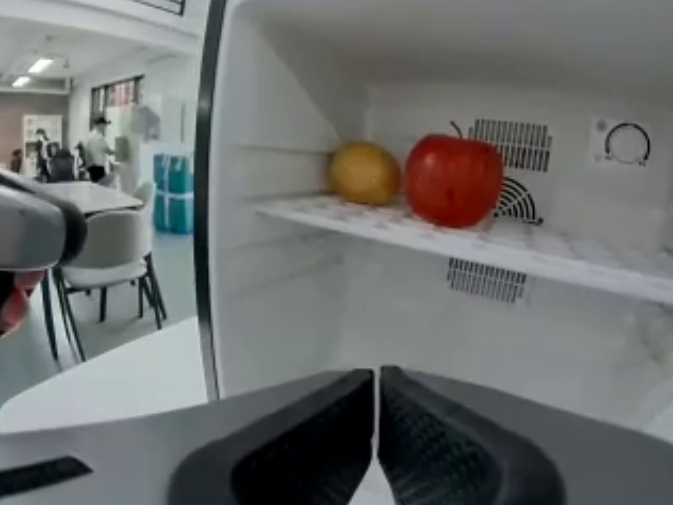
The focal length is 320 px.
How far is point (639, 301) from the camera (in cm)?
27.0
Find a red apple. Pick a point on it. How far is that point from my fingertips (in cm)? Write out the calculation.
Where the fingertips would meet: at (357, 358), depth ≈ 10.7 cm
Red apple: at (454, 175), depth ≈ 22.0 cm
Forward = object depth - fingertip depth = 22.0 - 10.7 = 11.3 cm
Right of the fingertips ≈ 6.1 cm
Down from the fingertips ≈ -7.5 cm
Straight-line distance = sqrt(forward^2 + right^2 + down^2) = sqrt(11.3^2 + 6.1^2 + (-7.5)^2) = 14.9 cm
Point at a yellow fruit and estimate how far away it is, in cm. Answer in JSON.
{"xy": [365, 173], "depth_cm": 28.1}
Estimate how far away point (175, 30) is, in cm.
360.0
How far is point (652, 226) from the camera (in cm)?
26.0
